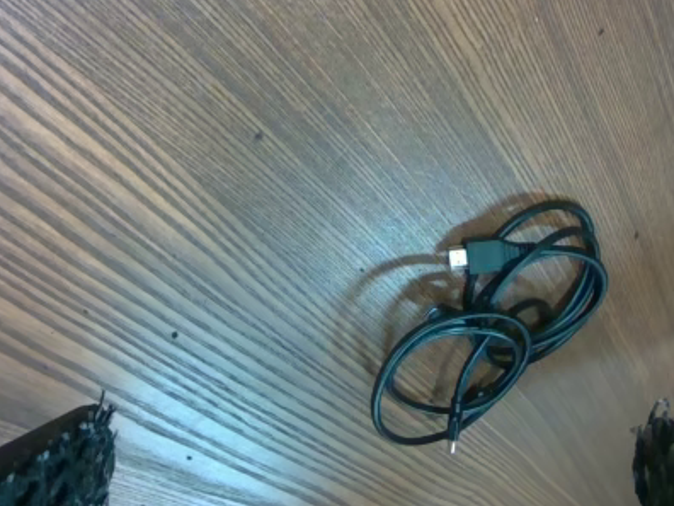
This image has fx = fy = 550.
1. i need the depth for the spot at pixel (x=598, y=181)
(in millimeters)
330 millimeters
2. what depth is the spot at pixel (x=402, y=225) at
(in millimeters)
296 millimeters
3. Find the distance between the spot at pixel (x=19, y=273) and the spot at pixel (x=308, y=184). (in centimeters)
12.8 centimeters
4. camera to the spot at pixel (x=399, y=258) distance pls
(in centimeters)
30.7 centimeters
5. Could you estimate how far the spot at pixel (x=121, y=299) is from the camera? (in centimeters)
26.3 centimeters
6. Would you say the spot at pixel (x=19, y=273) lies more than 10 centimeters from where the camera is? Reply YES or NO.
YES
